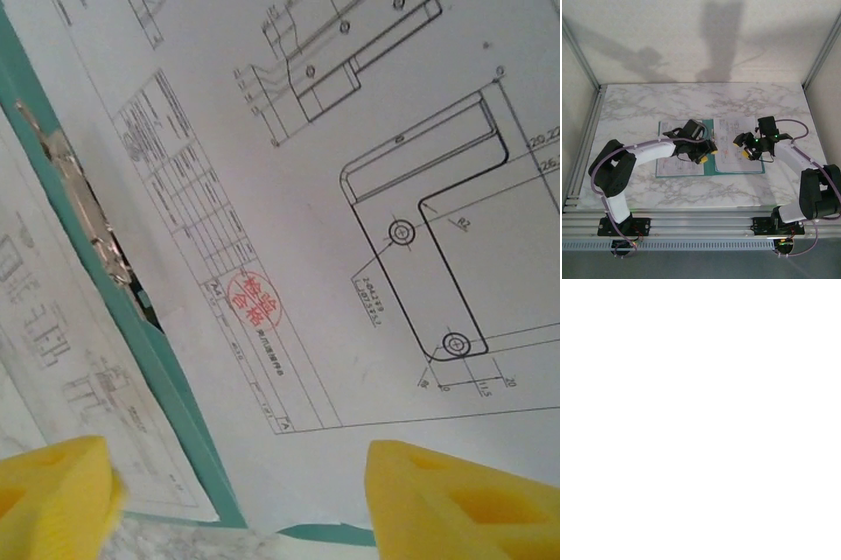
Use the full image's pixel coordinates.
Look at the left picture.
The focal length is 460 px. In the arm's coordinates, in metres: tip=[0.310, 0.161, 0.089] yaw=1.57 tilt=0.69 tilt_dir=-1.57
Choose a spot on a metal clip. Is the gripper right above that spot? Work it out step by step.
Metal clip: pixel (85, 198)
Where the gripper would land: (388, 322)
Error right in the image ≈ -0.130 m
Error up in the image ≈ 0.024 m
Image right, in the arm's axes = (cos(yaw), sin(yaw)) = (cos(1.57), sin(1.57)) = (0.001, 1.000)
Image up, in the arm's axes = (-sin(yaw), cos(yaw)) = (-1.000, 0.001)
Move = error right * image right + error up * image up = -0.130 * (0.001, 1.000) + 0.024 * (-1.000, 0.001) = (-0.024, -0.130) m
Target = tip + move = (0.310, 0.161) + (-0.024, -0.130) = (0.286, 0.031) m
Distance to move = sqrt((-0.024)^2 + (-0.130)^2) = 0.132 m
Lined up (within 0.02 m)? 0.132 >= 0.02, so no
